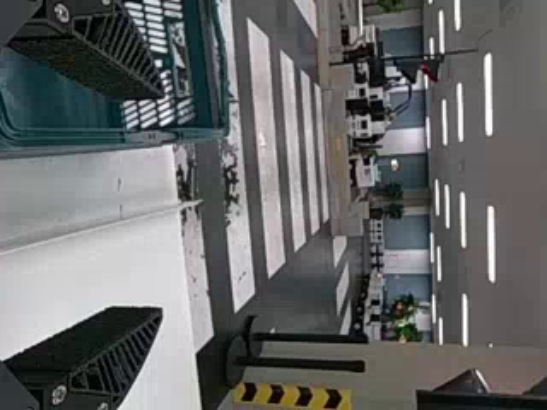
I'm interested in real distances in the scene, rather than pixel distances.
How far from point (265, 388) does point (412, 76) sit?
5.37 metres

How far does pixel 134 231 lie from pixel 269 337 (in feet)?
8.34

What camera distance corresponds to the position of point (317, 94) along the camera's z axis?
594.9 centimetres

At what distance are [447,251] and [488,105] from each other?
18.584 feet

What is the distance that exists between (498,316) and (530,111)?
3256 mm

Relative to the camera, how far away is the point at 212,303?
7.676ft

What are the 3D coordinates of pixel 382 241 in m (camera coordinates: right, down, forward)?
(4.228, 1.427, 14.123)

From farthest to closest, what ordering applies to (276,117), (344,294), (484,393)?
(344,294)
(276,117)
(484,393)

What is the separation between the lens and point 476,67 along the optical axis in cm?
630.3

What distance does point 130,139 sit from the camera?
29.9 centimetres

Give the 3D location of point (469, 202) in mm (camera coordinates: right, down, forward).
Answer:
(4039, -53, 7340)

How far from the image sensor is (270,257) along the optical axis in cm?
341.4

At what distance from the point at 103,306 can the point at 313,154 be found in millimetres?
5127

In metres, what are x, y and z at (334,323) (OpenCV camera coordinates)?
(1.110, 2.154, 6.655)

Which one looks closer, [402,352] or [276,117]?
[402,352]

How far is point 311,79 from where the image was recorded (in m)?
5.60

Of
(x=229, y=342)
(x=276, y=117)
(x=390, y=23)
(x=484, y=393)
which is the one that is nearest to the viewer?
(x=484, y=393)

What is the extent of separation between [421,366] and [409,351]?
24.2 cm

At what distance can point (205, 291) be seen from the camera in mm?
2253

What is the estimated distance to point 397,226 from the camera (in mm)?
13951

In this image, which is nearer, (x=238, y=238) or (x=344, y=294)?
(x=238, y=238)

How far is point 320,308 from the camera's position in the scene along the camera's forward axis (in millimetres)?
5485

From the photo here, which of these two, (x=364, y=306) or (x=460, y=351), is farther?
(x=364, y=306)
